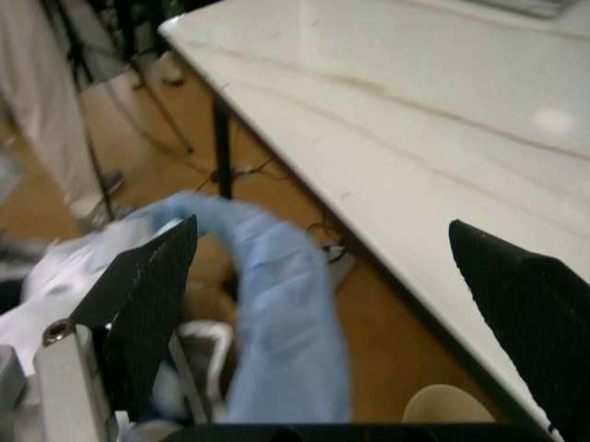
Input: Which is more close to camera, point column 551, row 99 or point column 30, row 69?
1: point column 551, row 99
2: point column 30, row 69
Output: 1
Input: How much is the distance from point column 496, row 155 to point column 30, row 69?
1: 142.6 cm
2: 67.4 cm
3: 98.0 cm
Output: 1
Input: Is point column 386, row 115 nearer than 60 cm to the camera or not?
1: No
2: Yes
Output: 2
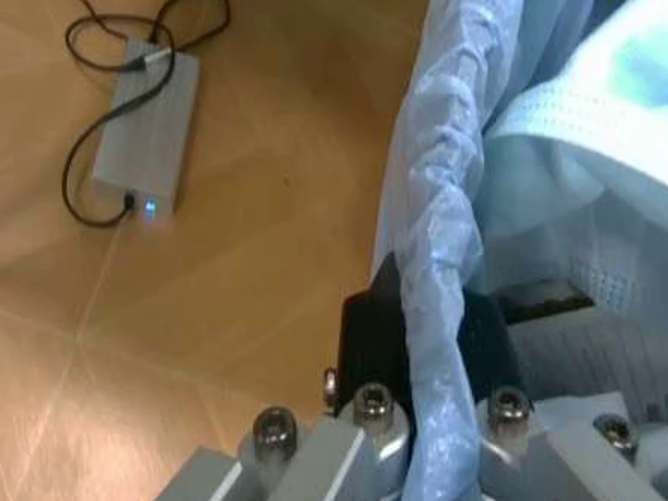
Input: Which is more close to camera, point column 91, row 482 or point column 223, row 86?
1: point column 91, row 482
2: point column 223, row 86
Output: 1
Input: How much is the distance from point column 317, row 133 to point column 282, row 162?
1: 6.6 cm
2: 10.0 cm
Output: 2
Input: Is point column 175, row 49 nearer than 90 cm to the camera or not?
1: No
2: Yes
Output: 1
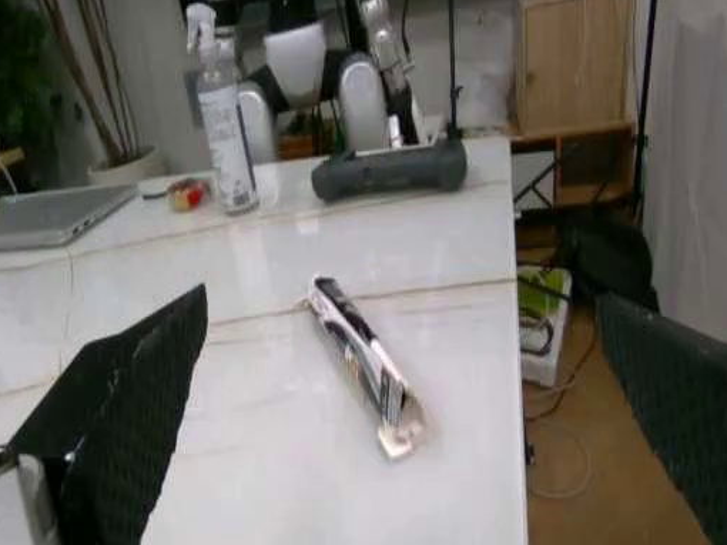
Input: Which is more close to camera, the wrapper near column 367, row 367 or point column 578, row 210?
1: the wrapper near column 367, row 367
2: point column 578, row 210
Output: 1
Input: How much is the distance from point column 602, row 481 to point column 555, row 383?
1: 33.0 cm
2: 61.2 cm
Output: 1
Input: Is point column 101, row 286 nearer than 27 cm to the camera or not?
1: Yes
2: No
Output: 2
